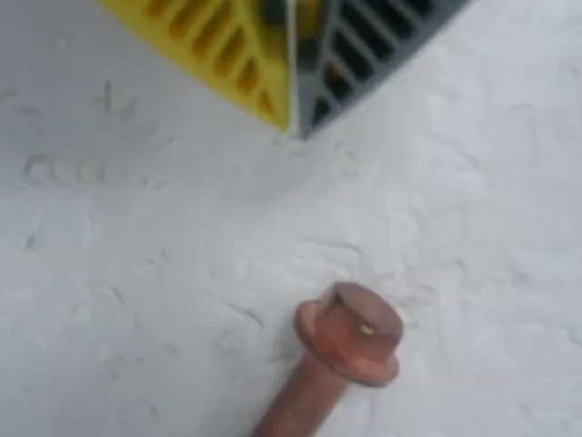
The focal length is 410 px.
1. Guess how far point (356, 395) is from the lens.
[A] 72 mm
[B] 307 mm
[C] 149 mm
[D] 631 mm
[C]
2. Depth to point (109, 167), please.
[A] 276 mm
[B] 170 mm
[B]
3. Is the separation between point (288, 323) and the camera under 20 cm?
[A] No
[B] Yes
[B]
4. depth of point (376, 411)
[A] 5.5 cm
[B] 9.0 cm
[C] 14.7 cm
[C]
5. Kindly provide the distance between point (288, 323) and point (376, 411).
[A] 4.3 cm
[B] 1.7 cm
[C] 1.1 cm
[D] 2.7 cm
[A]
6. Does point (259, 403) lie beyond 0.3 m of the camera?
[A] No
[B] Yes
[A]
